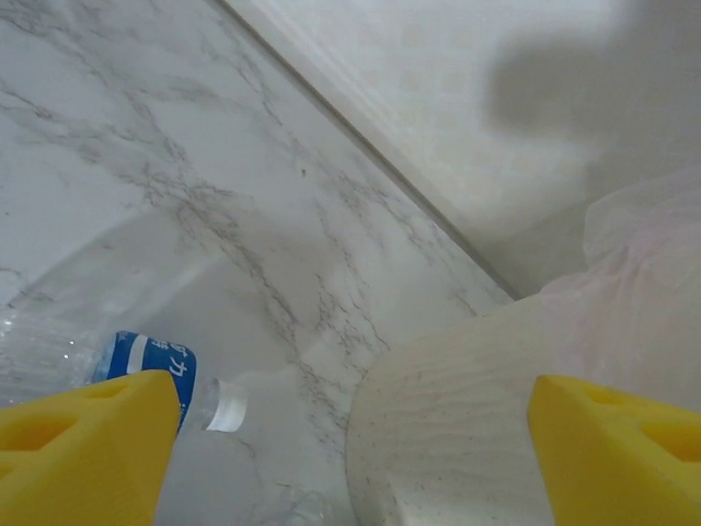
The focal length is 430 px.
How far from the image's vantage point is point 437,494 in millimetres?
279

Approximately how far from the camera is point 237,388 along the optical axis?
28.2 centimetres

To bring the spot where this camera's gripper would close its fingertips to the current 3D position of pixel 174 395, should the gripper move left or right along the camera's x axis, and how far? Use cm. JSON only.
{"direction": "left", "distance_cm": 3.9}

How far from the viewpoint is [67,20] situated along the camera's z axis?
1.111 feet

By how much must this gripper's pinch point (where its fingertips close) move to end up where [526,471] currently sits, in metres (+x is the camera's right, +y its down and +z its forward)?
(0.095, 0.084, 0.135)

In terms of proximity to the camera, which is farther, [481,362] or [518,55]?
[518,55]

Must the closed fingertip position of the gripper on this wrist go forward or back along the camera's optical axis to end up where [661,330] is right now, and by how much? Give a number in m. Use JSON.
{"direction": "forward", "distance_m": 0.098}

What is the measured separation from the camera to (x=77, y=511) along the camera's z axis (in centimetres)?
6.3

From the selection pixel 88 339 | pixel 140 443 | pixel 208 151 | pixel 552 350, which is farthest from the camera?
pixel 208 151

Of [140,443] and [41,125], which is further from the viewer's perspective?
[41,125]

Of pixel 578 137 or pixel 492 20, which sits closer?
pixel 492 20

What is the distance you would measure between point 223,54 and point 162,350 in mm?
319

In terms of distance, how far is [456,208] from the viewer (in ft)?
1.92

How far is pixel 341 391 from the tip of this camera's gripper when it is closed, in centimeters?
30.2

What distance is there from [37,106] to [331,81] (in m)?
0.30

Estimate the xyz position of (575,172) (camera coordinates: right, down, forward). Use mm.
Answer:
(258, -101, 486)

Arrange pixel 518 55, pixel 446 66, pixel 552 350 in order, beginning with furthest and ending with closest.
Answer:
pixel 446 66, pixel 518 55, pixel 552 350

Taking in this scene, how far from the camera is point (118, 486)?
2.89 inches

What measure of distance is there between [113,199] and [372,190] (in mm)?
281

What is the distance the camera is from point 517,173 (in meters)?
0.51

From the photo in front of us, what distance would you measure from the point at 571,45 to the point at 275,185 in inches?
12.03

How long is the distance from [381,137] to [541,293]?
350 millimetres

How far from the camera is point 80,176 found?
306 millimetres

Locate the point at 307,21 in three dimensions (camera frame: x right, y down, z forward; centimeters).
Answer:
(-4.5, -25.8, 45.9)

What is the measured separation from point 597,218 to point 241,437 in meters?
0.30

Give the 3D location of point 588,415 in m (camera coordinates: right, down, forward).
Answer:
(0.041, 0.027, 0.073)

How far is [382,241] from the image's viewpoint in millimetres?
487
